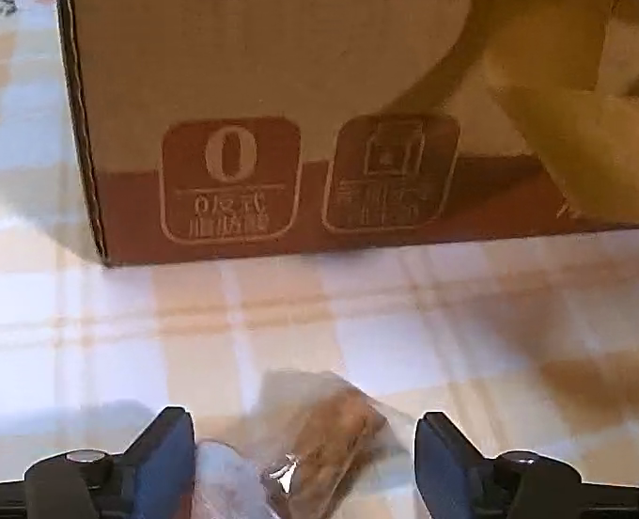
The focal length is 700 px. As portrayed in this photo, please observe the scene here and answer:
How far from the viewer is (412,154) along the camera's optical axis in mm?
184

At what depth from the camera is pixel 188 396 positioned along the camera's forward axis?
0.565 feet

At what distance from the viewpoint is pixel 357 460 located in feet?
0.541

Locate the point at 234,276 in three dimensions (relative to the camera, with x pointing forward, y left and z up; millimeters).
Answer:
(200, 24, -5)

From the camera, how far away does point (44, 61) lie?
0.267m

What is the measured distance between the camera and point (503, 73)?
159 mm

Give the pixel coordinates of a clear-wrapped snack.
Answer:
(316, 458)

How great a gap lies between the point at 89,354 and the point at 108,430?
2.3 cm

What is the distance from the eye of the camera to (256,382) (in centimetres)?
17.7

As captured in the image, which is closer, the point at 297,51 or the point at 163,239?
the point at 297,51

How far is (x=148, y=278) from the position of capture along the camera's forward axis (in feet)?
0.643

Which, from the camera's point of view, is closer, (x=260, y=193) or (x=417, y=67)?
(x=417, y=67)

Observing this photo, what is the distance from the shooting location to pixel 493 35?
0.157m

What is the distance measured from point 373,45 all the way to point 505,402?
98 millimetres

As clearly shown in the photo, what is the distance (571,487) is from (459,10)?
108 mm

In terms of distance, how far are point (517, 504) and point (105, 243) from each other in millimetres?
137

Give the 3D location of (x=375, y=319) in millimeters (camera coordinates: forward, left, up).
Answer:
(195, -16, -17)

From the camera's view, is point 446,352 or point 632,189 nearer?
point 632,189
